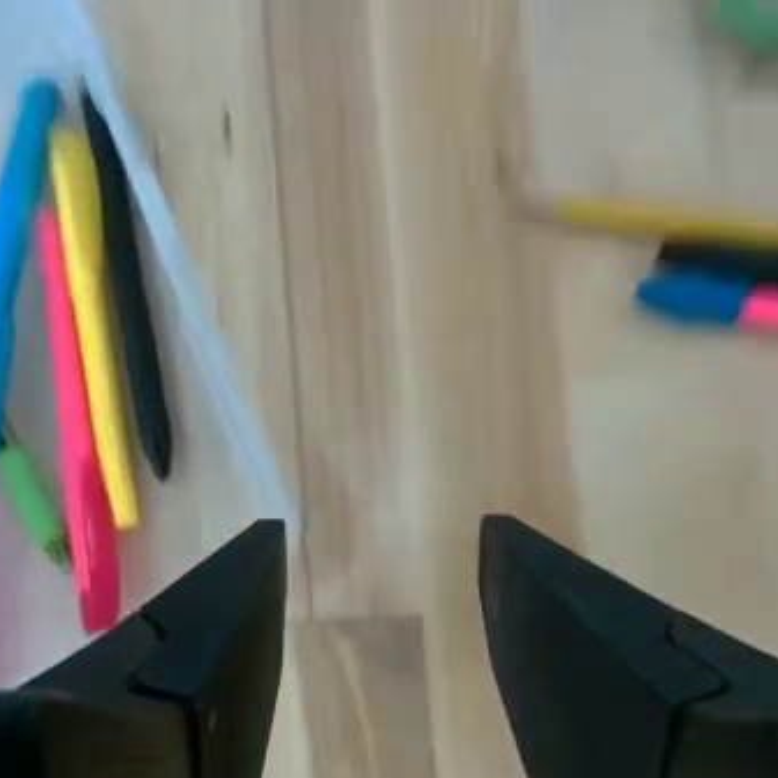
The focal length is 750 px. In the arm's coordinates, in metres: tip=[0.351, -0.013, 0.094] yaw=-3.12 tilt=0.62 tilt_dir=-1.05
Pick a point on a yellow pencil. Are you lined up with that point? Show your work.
Yellow pencil: at (614, 216)
Where the gripper would land if lowered vertically: (477, 562)
Error right in the image: about 0.041 m
Error up in the image: about 0.089 m
Image right, in the arm's axes = (cos(yaw), sin(yaw)) = (cos(-3.12), sin(-3.12)) = (-1.000, -0.022)
Image up, in the arm's axes = (-sin(yaw), cos(yaw)) = (0.022, -1.000)
Move = error right * image right + error up * image up = 0.041 * (-1.000, -0.022) + 0.089 * (0.022, -1.000) = (-0.039, -0.090) m
Target = tip + move = (0.351, -0.013) + (-0.039, -0.090) = (0.312, -0.103) m
Length of the move = sqrt((-0.039)^2 + (-0.090)^2) = 0.098 m
Lined up (within 0.02 m)? 0.098 >= 0.02, so no
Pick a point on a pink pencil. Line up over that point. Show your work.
Pink pencil: at (89, 510)
Where the gripper would land if lowered vertically: (477, 562)
Error right in the image: about -0.112 m
Error up in the image: about 0.016 m
Image right, in the arm's axes = (cos(yaw), sin(yaw)) = (cos(-3.12), sin(-3.12)) = (-1.000, -0.022)
Image up, in the arm's axes = (-sin(yaw), cos(yaw)) = (0.022, -1.000)
Move = error right * image right + error up * image up = -0.112 * (-1.000, -0.022) + 0.016 * (0.022, -1.000) = (0.112, -0.014) m
Target = tip + move = (0.351, -0.013) + (0.112, -0.014) = (0.463, -0.027) m
Length of the move = sqrt(0.112^2 + (-0.014)^2) = 0.113 m
Already lined up (within 0.02 m)? 0.113 >= 0.02, so no
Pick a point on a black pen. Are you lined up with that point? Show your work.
Black pen: at (119, 230)
Where the gripper would land if lowered vertically: (477, 562)
Error right in the image: about -0.107 m
Error up in the image: about 0.105 m
Image right, in the arm's axes = (cos(yaw), sin(yaw)) = (cos(-3.12), sin(-3.12)) = (-1.000, -0.022)
Image up, in the arm's axes = (-sin(yaw), cos(yaw)) = (0.022, -1.000)
Move = error right * image right + error up * image up = -0.107 * (-1.000, -0.022) + 0.105 * (0.022, -1.000) = (0.109, -0.103) m
Target = tip + move = (0.351, -0.013) + (0.109, -0.103) = (0.460, -0.116) m
Length of the move = sqrt(0.109^2 + (-0.103)^2) = 0.150 m
Lined up (within 0.02 m)? 0.150 >= 0.02, so no
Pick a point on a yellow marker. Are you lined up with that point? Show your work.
Yellow marker: at (72, 170)
Where the gripper would land if lowered vertically: (477, 562)
Error right in the image: about -0.120 m
Error up in the image: about 0.126 m
Image right, in the arm's axes = (cos(yaw), sin(yaw)) = (cos(-3.12), sin(-3.12)) = (-1.000, -0.022)
Image up, in the arm's axes = (-sin(yaw), cos(yaw)) = (0.022, -1.000)
Move = error right * image right + error up * image up = -0.120 * (-1.000, -0.022) + 0.126 * (0.022, -1.000) = (0.123, -0.123) m
Target = tip + move = (0.351, -0.013) + (0.123, -0.123) = (0.474, -0.136) m
Length of the move = sqrt(0.123^2 + (-0.123)^2) = 0.174 m
Lined up (within 0.02 m)? 0.174 >= 0.02, so no
